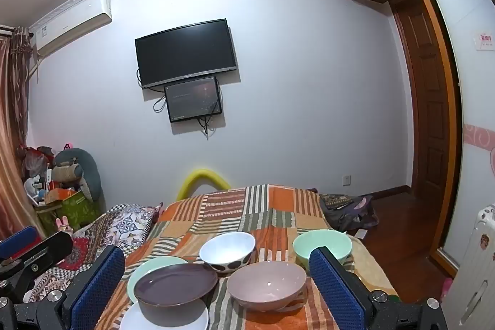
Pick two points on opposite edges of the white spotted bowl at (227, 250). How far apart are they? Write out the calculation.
Actual size ~ 13.9 cm
Opposite edges: (207, 263), (254, 237)
Size in pixels = sqrt((254 - 207)**2 + (263 - 237)**2) = 54 px
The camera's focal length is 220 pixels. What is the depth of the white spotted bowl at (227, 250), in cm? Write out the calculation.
Depth = focal length * actual size / size in pixels = 220 * 13.9 / 54 = 56.6 cm
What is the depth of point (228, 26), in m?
1.393
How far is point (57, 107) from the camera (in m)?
1.616
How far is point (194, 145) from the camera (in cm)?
170.2
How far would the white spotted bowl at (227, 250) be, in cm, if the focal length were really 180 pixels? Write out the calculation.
Depth = focal length * actual size / size in pixels = 180 * 13.9 / 54 = 46.3 cm
